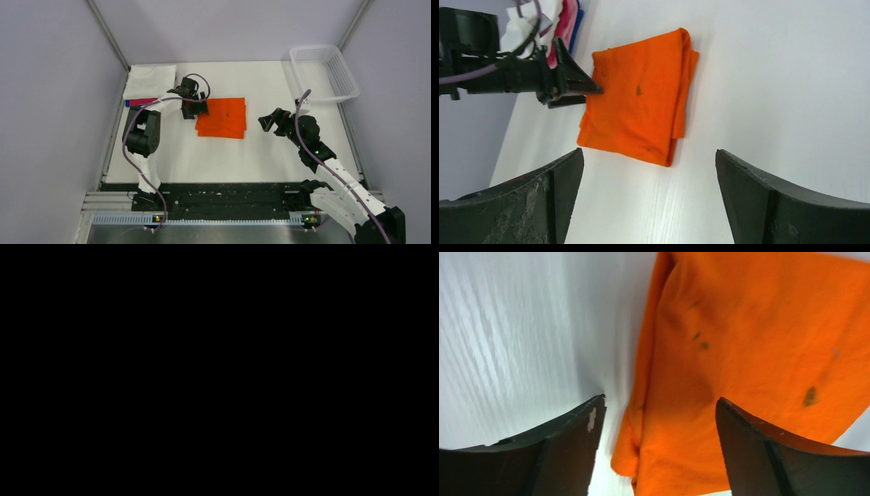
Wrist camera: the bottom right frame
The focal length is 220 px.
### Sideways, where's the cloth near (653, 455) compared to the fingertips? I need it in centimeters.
Left by 0.4 centimeters.

